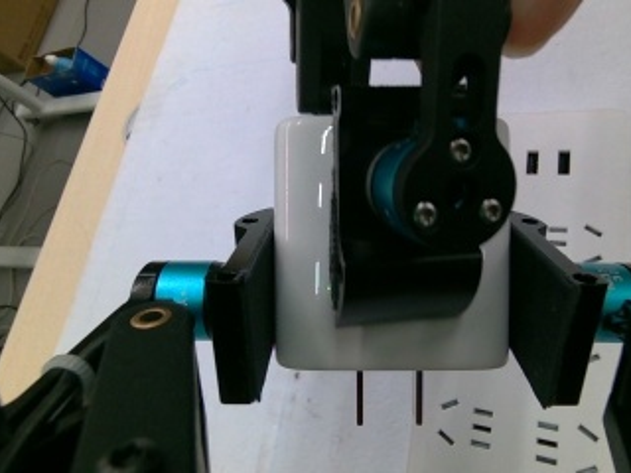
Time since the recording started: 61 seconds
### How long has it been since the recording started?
It has been 61 seconds since the recording started.

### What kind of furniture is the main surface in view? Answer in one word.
Table

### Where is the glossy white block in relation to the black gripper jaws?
The glossy white block is between the black gripper jaws.

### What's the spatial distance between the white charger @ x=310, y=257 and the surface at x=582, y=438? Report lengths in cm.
15.1 centimetres

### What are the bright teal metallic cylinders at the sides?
Parts of the gripper's joints

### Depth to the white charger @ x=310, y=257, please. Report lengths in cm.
8.4 centimetres

